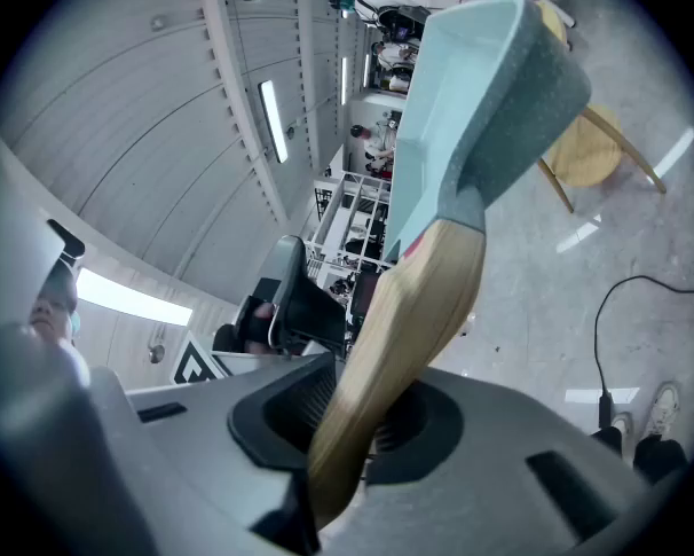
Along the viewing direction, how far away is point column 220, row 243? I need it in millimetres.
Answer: 2045 millimetres
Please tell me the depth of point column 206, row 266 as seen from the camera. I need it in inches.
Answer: 74.9 inches
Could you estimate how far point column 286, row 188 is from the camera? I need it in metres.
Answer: 3.292 metres
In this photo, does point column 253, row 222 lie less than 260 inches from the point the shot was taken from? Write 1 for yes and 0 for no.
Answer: 1
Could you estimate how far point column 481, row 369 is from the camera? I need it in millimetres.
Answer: 888 millimetres
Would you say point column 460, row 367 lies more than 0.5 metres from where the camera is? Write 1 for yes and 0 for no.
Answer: 1
